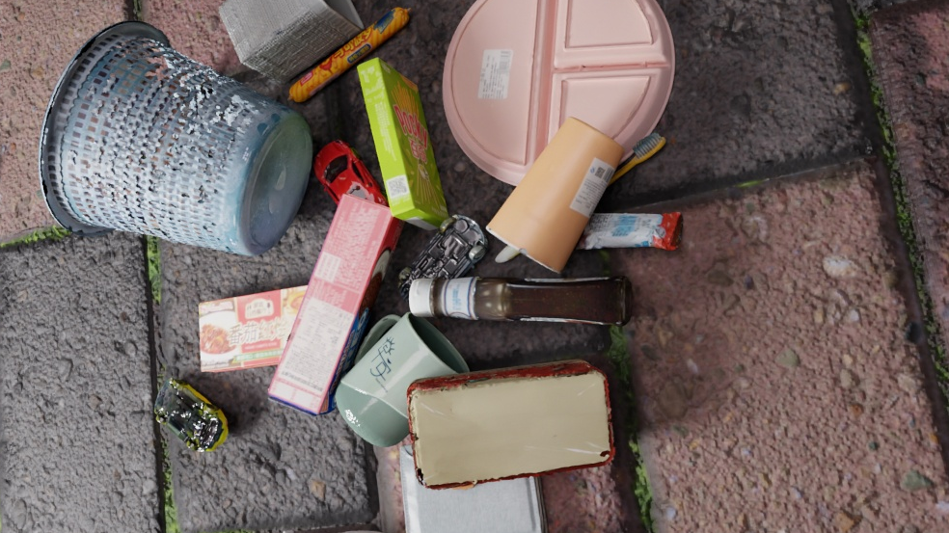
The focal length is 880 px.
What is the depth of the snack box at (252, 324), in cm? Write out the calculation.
Edge pixels: (197, 307), (304, 294)
Physical span ≈ 11.1 cm
Apparent span = √((304 − 197)² + (307 − 294)²) = 108 px
Depth = focal length × physical span / apparent span = 880 × 11.1 / 108 = 90.4 cm
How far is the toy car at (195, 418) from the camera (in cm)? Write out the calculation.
Edge pixels: (158, 390), (224, 442)
Physical span ≈ 8.8 cm
Apparent span = √((224 − 158)² + (442 − 390)²) = 84 px
Depth = focal length × physical span / apparent span = 880 × 8.8 / 84 = 92.2 cm
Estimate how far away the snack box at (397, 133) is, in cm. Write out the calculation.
Edge pixels: (380, 58), (422, 227)
Physical span ≈ 16.8 cm
Apparent span = √((422 − 380)² + (227 − 58)²) = 174 px
Depth = focal length × physical span / apparent span = 880 × 16.8 / 174 = 85.0 cm
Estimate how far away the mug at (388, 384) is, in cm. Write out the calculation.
Edge pixels: (438, 329), (348, 425)
Physical span ≈ 12.4 cm
Apparent span = √((438 − 348)² + (425 − 329)²) = 132 px
Depth = focal length × physical span / apparent span = 880 × 12.4 / 132 = 82.7 cm
